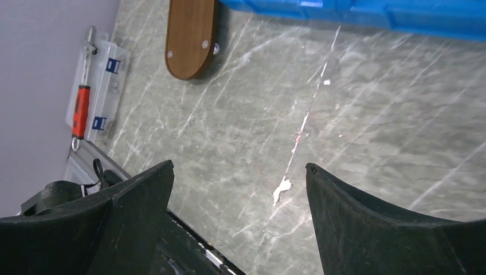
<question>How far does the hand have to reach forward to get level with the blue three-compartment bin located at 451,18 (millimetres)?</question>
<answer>96 mm</answer>
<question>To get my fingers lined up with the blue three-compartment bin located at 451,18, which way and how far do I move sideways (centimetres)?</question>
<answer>15.1 cm right</answer>
